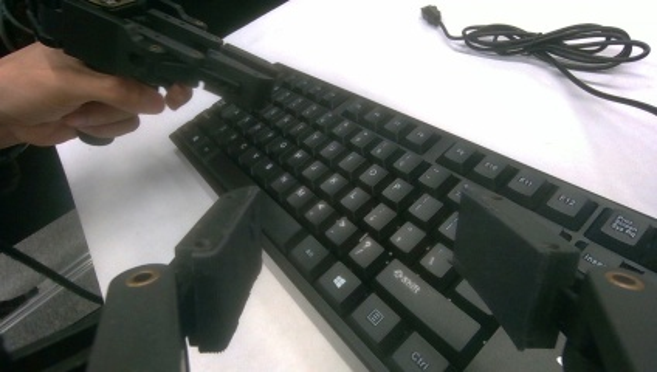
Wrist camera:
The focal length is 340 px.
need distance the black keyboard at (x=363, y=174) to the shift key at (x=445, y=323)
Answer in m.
0.093 metres
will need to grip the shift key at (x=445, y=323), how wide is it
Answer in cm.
1.6 centimetres
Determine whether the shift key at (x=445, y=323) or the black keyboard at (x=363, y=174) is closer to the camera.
The shift key
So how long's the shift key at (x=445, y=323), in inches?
1.7 inches
